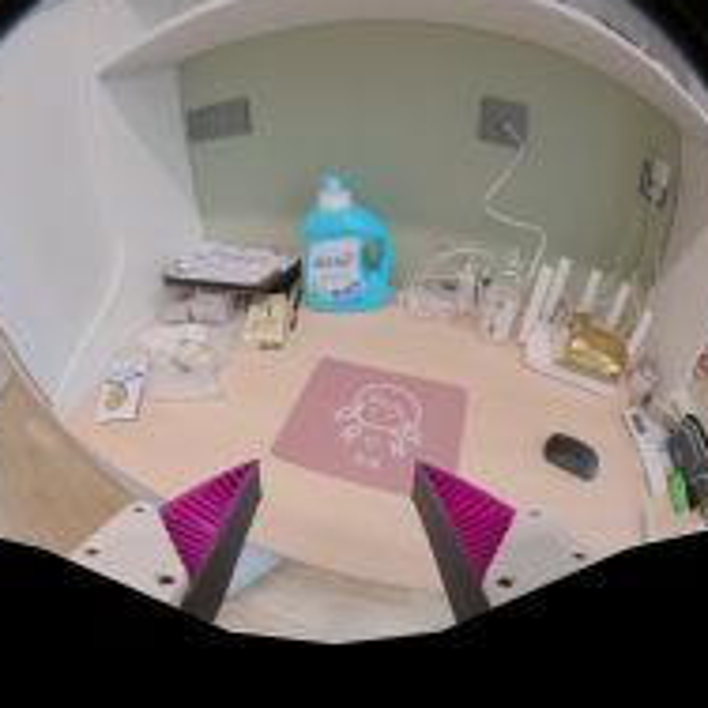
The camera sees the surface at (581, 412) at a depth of 488 millimeters.
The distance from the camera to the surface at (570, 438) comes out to 427 millimeters.
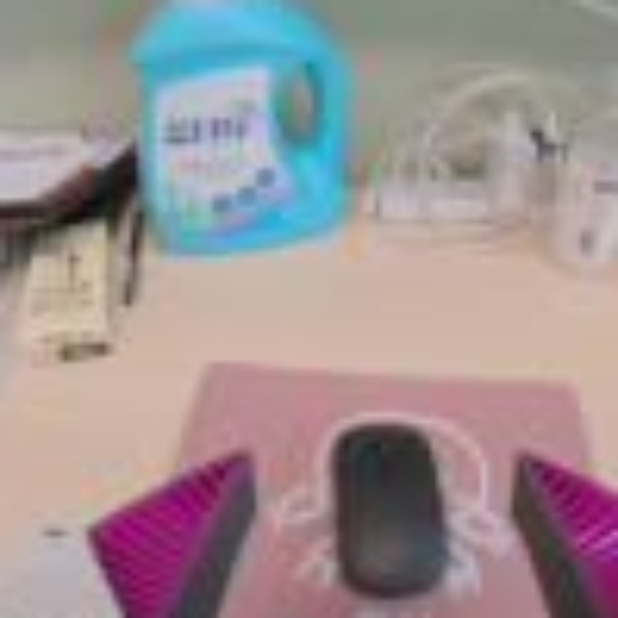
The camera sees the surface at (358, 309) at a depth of 430 millimeters.
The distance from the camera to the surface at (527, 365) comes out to 376 millimeters.
